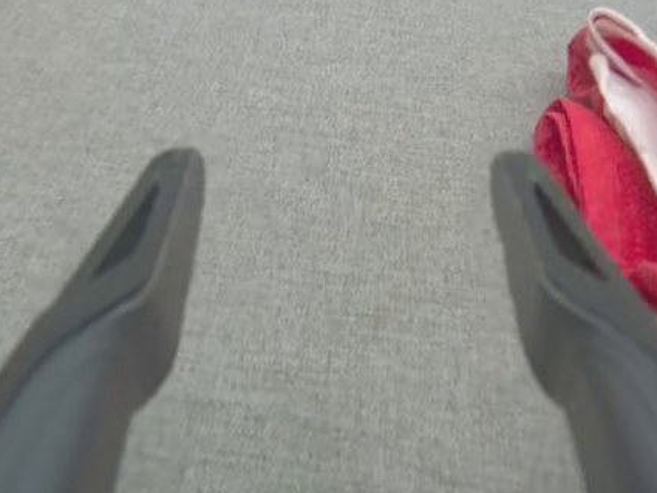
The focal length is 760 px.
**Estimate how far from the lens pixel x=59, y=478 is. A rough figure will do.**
Roughly 7 cm.

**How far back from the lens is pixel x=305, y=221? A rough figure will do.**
Maybe 21 cm.

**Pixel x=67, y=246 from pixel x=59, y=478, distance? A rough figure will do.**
I get 14 cm.

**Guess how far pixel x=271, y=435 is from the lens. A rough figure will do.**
17 cm.

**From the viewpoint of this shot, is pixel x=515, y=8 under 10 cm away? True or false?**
false

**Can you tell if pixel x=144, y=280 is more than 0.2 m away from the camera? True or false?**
false

